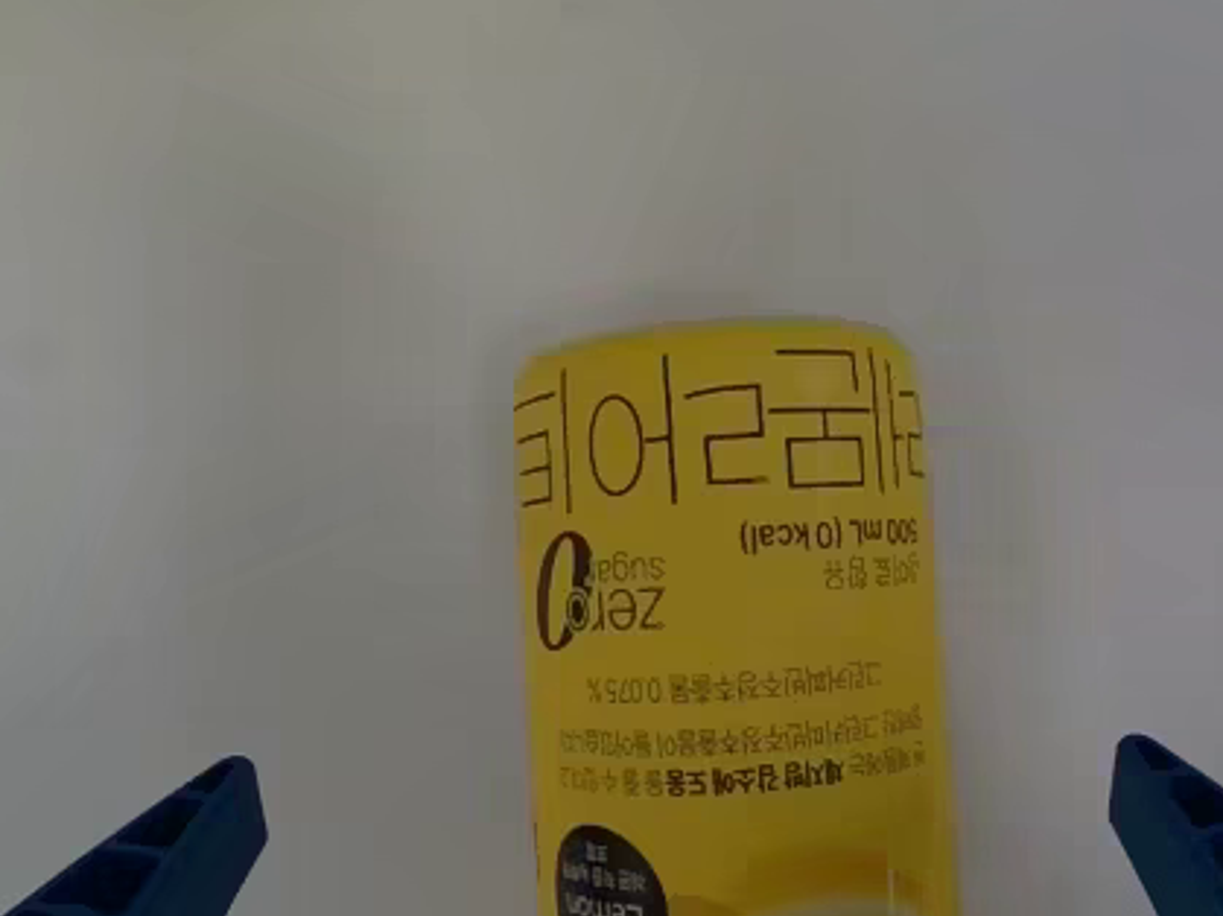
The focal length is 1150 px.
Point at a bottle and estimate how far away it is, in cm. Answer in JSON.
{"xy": [742, 803], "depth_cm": 14.7}
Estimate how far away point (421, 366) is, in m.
0.217
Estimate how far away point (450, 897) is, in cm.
20.4
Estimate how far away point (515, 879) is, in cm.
20.3
